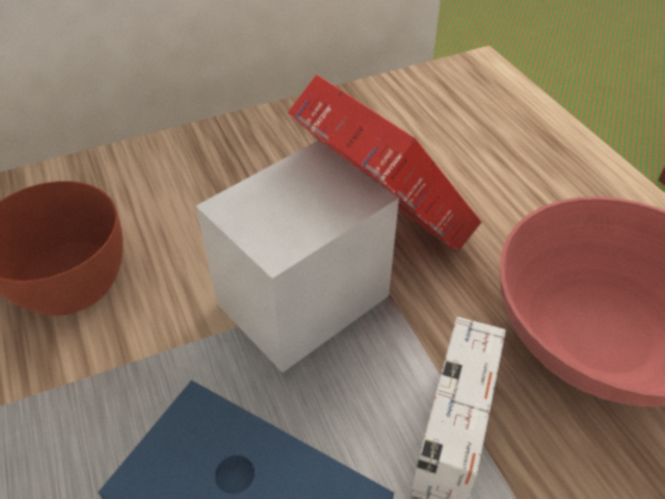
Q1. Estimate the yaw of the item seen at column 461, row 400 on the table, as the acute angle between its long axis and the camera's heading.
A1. 19°

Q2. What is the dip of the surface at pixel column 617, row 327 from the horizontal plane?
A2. 0°

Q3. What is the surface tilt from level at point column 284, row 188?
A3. 0°

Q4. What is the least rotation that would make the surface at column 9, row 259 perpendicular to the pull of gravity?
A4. 68°

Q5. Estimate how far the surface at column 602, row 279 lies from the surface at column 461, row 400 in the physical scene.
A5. 193 millimeters

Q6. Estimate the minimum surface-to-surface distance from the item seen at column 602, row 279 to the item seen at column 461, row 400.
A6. 9 millimeters

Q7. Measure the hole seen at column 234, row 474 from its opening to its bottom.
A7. 8 millimeters

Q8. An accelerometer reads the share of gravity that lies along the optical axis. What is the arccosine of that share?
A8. 43°

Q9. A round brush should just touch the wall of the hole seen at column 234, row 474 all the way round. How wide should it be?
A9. 24 millimeters

